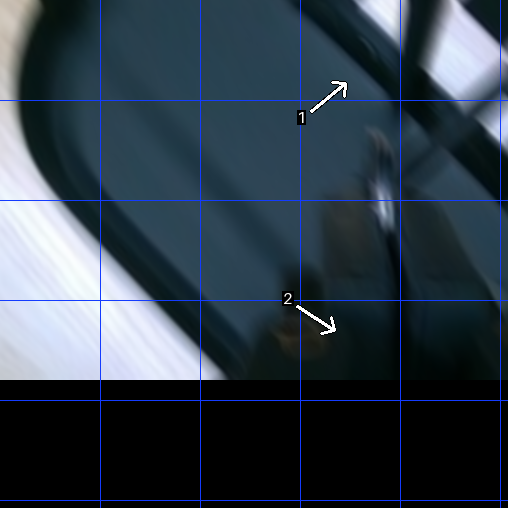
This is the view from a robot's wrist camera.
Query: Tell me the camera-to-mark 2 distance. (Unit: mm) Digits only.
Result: 73
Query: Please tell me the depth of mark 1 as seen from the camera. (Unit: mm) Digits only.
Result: 295
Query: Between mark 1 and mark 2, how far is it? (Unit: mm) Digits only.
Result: 235
